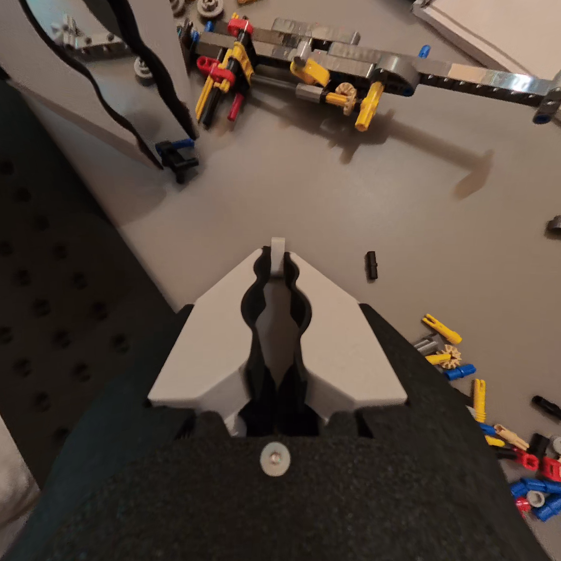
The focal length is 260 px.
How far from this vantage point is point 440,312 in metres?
0.146

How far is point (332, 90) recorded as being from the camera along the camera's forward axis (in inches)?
6.24

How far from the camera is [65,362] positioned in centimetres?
13.6

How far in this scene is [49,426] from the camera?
0.131 metres

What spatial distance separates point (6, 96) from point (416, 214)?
0.274 meters

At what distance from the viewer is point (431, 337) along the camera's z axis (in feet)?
0.452

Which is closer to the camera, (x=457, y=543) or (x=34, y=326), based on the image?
(x=457, y=543)

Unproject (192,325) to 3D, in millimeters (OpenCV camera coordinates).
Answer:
(-29, 15, 86)

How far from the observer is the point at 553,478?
12.5 centimetres

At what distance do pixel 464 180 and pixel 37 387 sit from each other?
0.265m

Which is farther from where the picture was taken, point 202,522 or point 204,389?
point 204,389

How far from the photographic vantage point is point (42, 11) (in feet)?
0.636

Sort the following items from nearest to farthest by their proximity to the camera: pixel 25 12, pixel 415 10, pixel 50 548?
pixel 50 548
pixel 25 12
pixel 415 10

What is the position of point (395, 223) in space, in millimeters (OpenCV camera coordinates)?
(69, -34, 155)

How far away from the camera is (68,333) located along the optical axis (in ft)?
0.452

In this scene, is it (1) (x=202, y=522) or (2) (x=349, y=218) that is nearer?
(1) (x=202, y=522)

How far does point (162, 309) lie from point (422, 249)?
0.156 meters

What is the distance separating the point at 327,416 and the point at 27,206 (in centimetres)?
19.6

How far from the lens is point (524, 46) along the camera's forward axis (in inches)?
6.25

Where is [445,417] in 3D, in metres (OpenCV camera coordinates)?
(0.039, 0.032, 0.060)

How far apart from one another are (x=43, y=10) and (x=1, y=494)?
0.314 m

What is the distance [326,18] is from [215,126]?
0.352ft

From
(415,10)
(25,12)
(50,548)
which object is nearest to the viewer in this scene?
(50,548)
